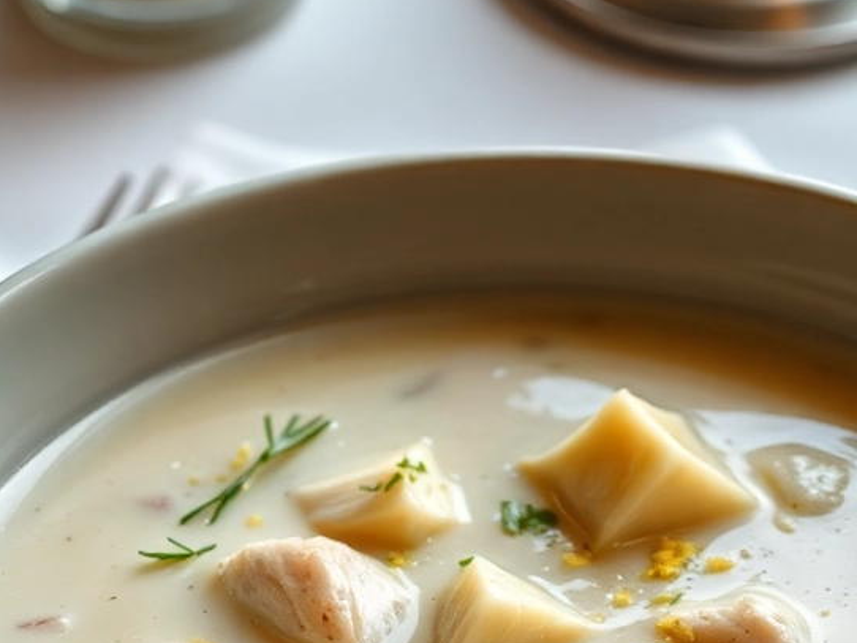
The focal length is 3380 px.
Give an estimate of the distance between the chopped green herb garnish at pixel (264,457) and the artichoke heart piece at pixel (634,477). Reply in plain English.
Best guess: 2.5 inches.

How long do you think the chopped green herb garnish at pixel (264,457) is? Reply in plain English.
About 1.2 inches.

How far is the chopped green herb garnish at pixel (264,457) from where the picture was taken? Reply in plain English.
About 22.1 inches from the camera.

